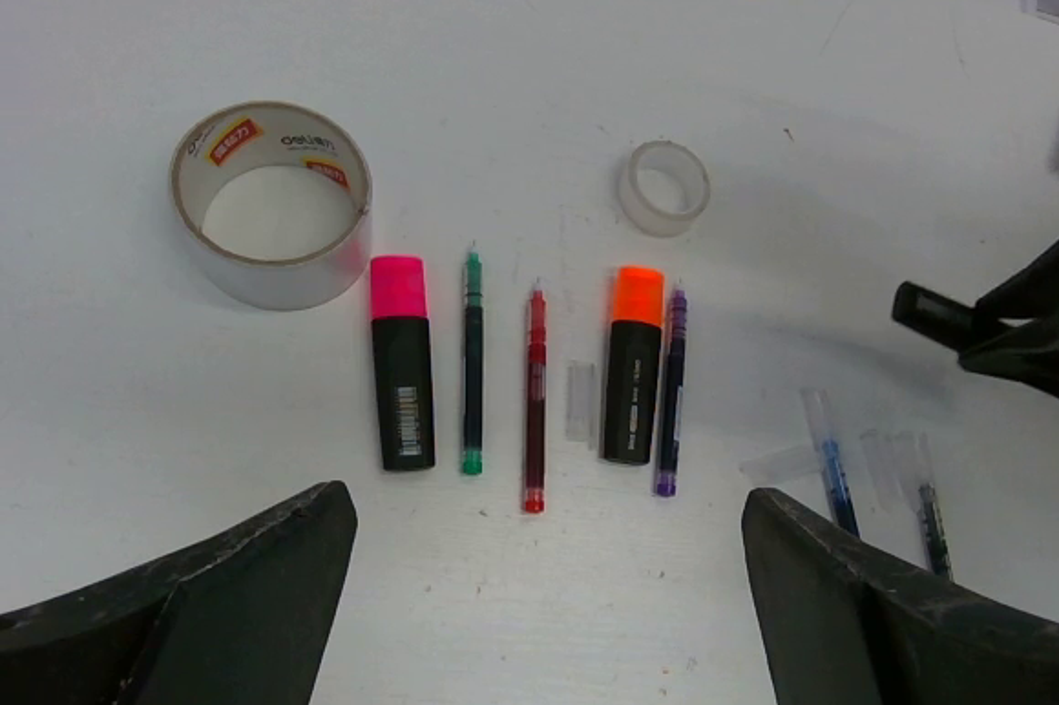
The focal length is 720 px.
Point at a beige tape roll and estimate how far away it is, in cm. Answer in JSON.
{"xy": [241, 139], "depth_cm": 33.5}
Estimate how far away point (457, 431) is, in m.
0.35
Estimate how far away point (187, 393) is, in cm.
32.4
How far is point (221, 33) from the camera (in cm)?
37.3
